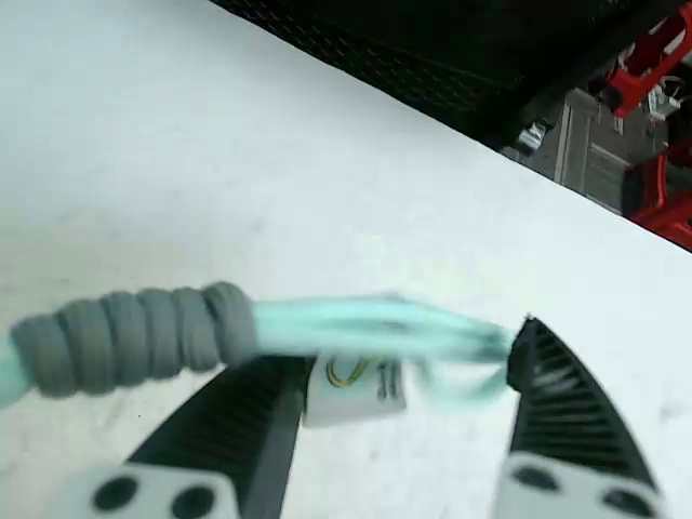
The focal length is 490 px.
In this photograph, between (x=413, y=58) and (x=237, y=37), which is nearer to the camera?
(x=237, y=37)

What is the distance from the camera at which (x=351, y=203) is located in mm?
374

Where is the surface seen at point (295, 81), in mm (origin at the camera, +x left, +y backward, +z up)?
(52, -413, 151)

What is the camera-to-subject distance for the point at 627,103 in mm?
1836

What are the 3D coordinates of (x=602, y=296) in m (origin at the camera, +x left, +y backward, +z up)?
(-0.209, -0.416, -0.031)

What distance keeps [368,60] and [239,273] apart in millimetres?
339

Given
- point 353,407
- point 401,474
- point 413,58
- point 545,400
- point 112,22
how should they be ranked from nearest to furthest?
point 545,400 < point 353,407 < point 401,474 < point 112,22 < point 413,58

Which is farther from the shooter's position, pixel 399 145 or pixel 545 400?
pixel 399 145

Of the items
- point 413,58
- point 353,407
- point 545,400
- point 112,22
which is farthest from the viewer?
point 413,58

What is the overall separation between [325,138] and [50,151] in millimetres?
192

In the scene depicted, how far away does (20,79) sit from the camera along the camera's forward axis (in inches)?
12.95

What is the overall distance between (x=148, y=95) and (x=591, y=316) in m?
0.39

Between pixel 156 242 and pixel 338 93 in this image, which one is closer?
pixel 156 242

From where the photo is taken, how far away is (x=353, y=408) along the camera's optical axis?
11.8 cm

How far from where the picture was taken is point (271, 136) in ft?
1.24

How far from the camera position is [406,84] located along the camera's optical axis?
1.836 ft

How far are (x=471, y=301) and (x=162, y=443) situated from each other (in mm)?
308

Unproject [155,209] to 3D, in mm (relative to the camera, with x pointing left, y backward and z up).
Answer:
(132, -319, 33)

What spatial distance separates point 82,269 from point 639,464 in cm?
29.5

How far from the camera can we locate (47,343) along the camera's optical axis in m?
0.09

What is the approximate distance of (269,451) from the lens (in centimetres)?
9.2

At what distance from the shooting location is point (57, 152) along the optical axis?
1.033 feet

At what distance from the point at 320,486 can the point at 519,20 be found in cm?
40.7
